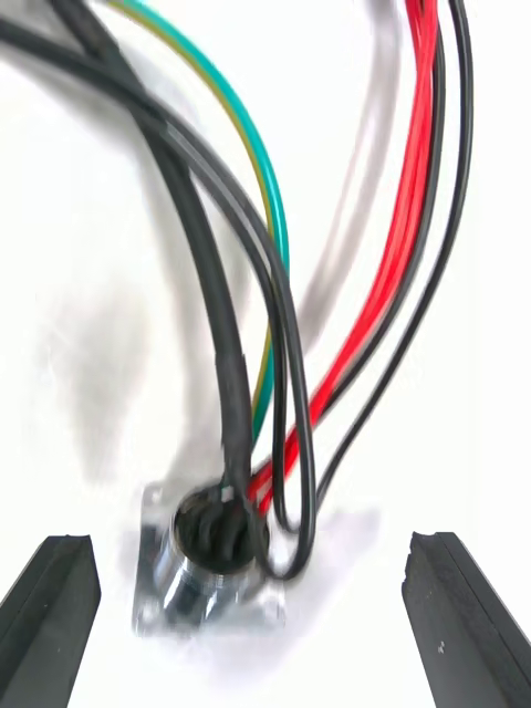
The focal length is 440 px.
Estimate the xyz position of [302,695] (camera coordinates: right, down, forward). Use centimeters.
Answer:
(1.3, 10.9, 13.6)

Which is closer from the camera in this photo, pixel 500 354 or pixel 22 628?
pixel 22 628

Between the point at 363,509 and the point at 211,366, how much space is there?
0.183 ft

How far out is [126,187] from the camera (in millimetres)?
89

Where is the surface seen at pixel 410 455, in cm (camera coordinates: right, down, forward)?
(3.8, 2.6, 11.0)

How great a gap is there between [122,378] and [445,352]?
0.08m

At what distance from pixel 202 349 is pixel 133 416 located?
0.03 m

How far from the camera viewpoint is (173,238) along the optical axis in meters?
0.09

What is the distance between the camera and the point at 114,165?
88 mm

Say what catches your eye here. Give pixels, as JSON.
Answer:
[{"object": "round metal socket", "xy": [211, 553]}]

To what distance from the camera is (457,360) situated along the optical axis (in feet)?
0.34

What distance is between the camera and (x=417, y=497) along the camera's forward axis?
0.374 feet

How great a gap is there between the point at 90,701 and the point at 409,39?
0.20 metres

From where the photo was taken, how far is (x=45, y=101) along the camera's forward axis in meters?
0.08

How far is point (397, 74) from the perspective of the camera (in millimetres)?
84

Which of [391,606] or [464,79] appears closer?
[464,79]

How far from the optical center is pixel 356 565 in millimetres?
121

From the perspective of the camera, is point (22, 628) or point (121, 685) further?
point (121, 685)
